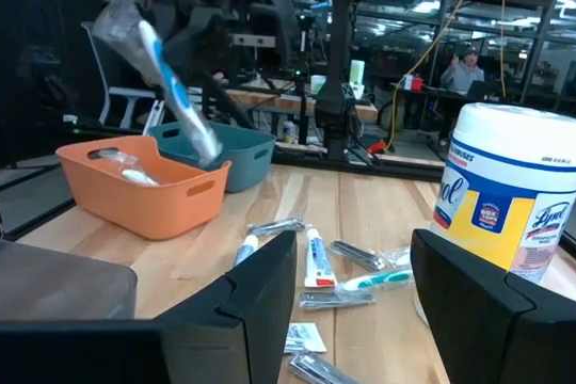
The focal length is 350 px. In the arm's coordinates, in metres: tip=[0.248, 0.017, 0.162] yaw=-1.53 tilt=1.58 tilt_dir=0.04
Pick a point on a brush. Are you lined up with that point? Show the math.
Brush: at (173, 79)
Going straight down, the gripper lands: below the picture
Offset right in the picture ≈ -0.149 m
Offset up in the picture ≈ 0.216 m
Picture right, in the arm's axes = (cos(yaw), sin(yaw)) = (cos(-1.53), sin(-1.53)) = (0.041, -0.999)
Picture up, in the arm's axes = (-sin(yaw), cos(yaw)) = (0.999, 0.041)
Move = offset right × picture right + offset up × picture up = -0.149 × (0.041, -0.999) + 0.216 × (0.999, 0.041) = (0.210, 0.158) m
New position = tip + move = (0.248, 0.017) + (0.210, 0.158) = (0.458, 0.175) m
Distance to move = √(0.210² + 0.158²) = 0.263 m
Lined up (within 0.02 m)? 0.263 ≥ 0.02, so no
